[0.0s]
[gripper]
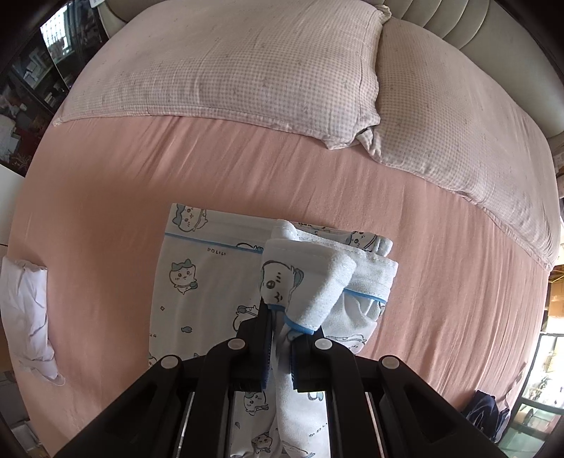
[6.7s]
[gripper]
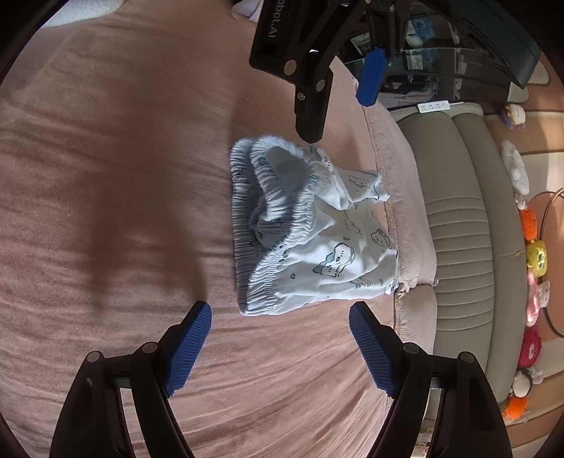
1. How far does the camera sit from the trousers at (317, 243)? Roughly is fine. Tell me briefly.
0.15 m.
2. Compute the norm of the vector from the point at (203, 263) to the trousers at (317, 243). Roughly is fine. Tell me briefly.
approx 0.08 m
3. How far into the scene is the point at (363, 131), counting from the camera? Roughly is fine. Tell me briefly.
About 0.48 m.
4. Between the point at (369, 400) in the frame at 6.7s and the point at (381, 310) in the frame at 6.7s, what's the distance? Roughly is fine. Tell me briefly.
Best guess: 0.17 m.
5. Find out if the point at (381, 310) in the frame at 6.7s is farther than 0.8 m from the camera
no
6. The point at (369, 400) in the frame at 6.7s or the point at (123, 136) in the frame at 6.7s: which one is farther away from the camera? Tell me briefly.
the point at (369, 400) in the frame at 6.7s
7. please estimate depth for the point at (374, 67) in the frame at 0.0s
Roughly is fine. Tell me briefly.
0.22 m.
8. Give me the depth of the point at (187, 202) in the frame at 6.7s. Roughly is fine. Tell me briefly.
The camera is 0.12 m from the point at (187, 202) in the frame at 6.7s.
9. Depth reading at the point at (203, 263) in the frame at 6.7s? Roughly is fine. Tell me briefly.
Roughly 0.12 m from the viewpoint.
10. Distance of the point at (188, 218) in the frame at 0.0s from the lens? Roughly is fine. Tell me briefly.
Around 0.21 m.
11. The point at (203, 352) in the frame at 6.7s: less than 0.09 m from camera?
no
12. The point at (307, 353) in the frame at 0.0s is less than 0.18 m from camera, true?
yes
